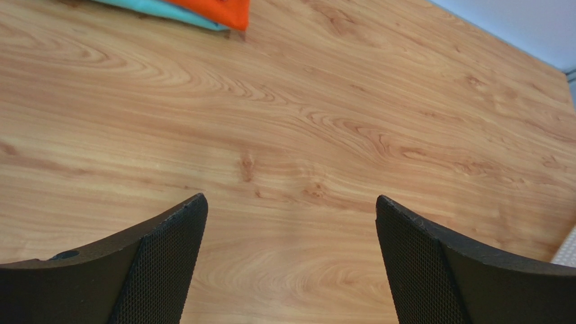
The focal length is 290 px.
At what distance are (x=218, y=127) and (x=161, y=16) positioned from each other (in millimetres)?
148

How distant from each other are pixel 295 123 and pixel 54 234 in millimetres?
268

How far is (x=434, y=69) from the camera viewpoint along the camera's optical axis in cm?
52.1

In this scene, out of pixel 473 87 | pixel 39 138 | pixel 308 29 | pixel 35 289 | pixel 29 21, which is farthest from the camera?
pixel 473 87

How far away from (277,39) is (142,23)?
0.167 m

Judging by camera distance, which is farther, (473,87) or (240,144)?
(473,87)

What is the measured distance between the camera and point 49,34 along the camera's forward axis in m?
0.287

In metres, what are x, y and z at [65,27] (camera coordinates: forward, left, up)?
(0.295, 0.231, 0.140)

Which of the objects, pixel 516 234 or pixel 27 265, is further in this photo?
pixel 516 234

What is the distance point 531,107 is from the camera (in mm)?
623

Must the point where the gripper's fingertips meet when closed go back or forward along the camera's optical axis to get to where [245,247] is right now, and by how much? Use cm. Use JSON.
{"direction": "forward", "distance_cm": 15.7}

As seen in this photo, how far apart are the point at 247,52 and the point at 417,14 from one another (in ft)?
1.216

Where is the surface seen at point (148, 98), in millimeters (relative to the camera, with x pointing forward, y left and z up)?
(308, 153, 71)

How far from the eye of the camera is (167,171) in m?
0.295

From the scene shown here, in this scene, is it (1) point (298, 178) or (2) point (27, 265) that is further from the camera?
(1) point (298, 178)

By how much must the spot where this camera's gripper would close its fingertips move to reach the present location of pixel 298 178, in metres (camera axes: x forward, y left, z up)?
(0.204, -0.008, 0.003)

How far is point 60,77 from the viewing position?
0.920 feet

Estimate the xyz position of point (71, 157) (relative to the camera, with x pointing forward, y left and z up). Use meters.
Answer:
(0.266, 0.203, 0.007)

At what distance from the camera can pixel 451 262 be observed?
0.078 meters

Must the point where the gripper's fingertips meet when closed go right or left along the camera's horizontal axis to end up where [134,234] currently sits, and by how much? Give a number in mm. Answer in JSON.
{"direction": "left", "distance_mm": 50}

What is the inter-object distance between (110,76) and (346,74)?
11.87 inches

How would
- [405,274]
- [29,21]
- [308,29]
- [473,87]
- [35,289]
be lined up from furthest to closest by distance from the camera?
[473,87] > [308,29] > [29,21] > [405,274] > [35,289]

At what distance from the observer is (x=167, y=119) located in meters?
0.310

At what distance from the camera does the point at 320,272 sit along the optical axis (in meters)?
0.332

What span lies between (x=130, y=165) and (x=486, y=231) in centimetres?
51.0

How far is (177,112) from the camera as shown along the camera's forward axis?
1.038 feet

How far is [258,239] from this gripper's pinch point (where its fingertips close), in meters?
0.179
